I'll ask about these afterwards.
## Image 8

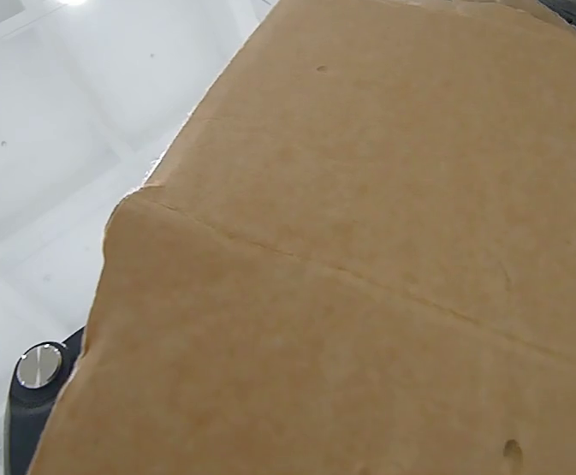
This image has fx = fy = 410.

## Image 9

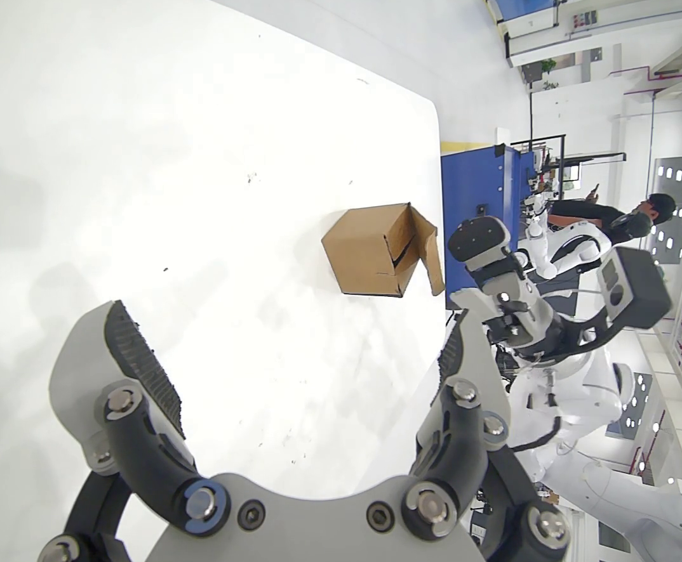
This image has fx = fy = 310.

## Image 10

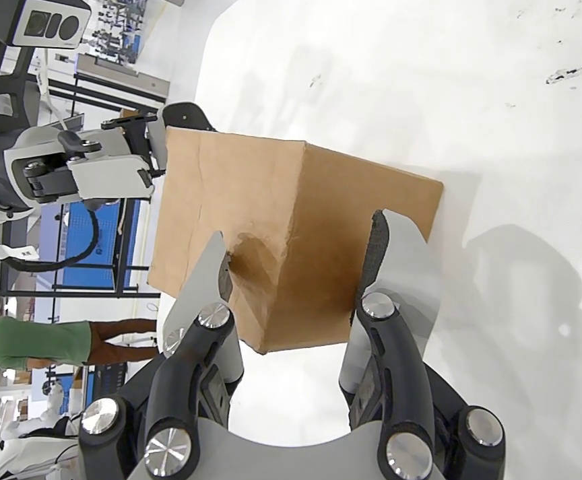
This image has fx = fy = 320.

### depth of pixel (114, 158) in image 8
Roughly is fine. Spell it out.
thirteen feet

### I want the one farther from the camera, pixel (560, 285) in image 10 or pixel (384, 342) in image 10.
pixel (560, 285) in image 10

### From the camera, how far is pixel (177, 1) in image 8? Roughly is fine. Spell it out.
twelve feet

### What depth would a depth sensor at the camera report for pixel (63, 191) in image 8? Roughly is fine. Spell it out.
thirteen feet

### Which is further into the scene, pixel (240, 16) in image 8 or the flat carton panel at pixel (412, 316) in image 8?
pixel (240, 16) in image 8

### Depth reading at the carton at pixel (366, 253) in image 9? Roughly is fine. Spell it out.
one foot

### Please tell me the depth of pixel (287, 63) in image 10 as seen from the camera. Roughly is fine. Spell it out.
one foot

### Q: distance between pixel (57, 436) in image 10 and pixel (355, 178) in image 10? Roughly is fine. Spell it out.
three feet

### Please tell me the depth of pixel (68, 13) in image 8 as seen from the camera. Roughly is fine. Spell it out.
eleven feet

